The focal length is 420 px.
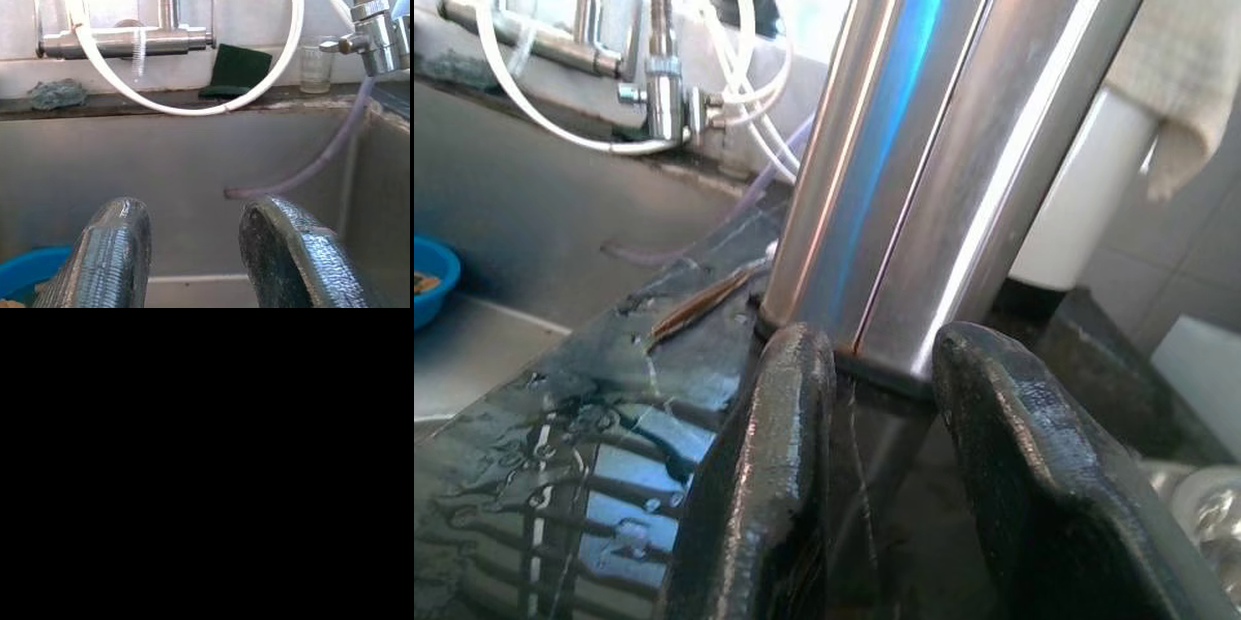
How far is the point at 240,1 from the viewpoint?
47.5 cm

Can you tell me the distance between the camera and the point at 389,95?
1.452 ft

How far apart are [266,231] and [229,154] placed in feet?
1.26

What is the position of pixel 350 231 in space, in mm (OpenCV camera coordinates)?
(165, 89, 482)

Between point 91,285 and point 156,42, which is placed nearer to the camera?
point 91,285

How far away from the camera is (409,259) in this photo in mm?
364

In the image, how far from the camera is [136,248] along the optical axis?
73 millimetres

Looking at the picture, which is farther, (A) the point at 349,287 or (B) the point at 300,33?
(B) the point at 300,33

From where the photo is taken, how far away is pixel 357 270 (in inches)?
2.65

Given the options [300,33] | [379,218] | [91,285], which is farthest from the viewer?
[300,33]

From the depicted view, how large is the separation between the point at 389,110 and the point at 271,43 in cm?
15.4

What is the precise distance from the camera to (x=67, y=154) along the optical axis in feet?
1.51

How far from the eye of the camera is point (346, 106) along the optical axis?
1.505ft

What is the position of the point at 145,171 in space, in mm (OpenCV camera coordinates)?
(-69, 20, 473)

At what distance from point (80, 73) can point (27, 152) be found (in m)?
0.11

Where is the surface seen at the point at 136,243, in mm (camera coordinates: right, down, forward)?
(-12, 16, 74)

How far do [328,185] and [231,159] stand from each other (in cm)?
11.7

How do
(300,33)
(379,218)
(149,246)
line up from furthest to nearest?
(300,33) → (379,218) → (149,246)

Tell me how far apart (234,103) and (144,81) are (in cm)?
11.7

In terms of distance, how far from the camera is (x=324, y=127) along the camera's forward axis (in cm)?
46.3

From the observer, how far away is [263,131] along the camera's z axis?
0.46 m

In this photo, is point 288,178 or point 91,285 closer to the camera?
point 91,285

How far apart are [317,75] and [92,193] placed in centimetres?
28.8
